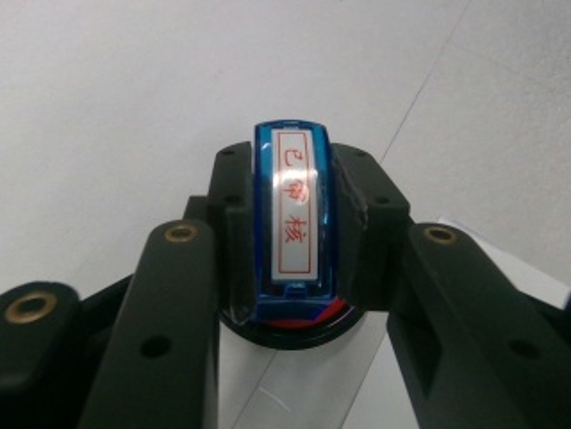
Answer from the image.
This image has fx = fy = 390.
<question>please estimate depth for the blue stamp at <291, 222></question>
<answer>102 mm</answer>
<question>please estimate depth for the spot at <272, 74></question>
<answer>186 mm</answer>
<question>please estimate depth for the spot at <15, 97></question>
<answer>170 mm</answer>
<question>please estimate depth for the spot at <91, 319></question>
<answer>69 mm</answer>
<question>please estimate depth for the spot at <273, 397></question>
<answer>135 mm</answer>
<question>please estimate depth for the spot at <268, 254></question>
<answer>102 mm</answer>
